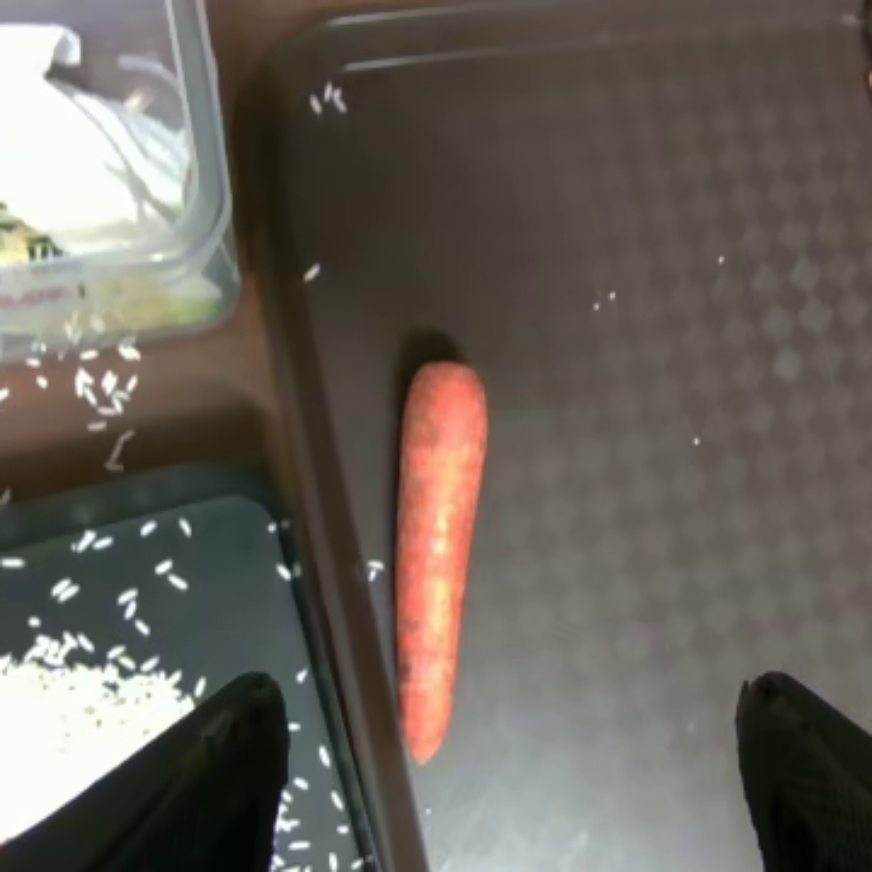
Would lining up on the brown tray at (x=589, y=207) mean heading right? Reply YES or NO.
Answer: YES.
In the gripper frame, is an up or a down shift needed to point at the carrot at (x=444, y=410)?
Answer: Down.
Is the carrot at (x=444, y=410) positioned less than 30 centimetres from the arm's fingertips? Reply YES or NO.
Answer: YES.
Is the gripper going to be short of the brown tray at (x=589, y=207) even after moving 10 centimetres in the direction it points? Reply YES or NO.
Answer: YES.
